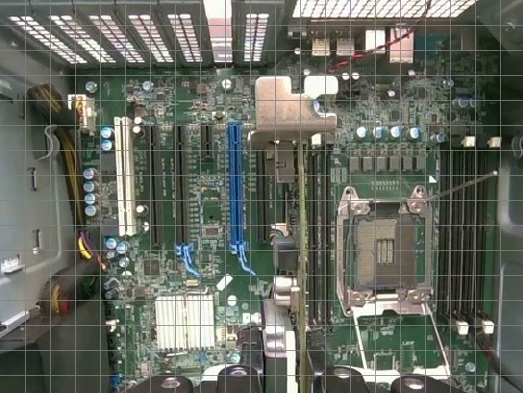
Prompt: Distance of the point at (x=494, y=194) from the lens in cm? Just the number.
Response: 32.4

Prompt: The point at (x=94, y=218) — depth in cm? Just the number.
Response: 30.4

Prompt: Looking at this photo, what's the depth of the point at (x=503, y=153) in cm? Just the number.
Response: 31.8

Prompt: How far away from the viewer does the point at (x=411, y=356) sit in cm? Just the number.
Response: 32.4

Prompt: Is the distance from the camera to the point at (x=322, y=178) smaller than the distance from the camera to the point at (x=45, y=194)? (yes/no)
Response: No.

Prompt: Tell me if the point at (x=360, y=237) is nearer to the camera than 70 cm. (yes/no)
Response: Yes.

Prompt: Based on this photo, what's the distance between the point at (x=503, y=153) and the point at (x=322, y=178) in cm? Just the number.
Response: 14.3

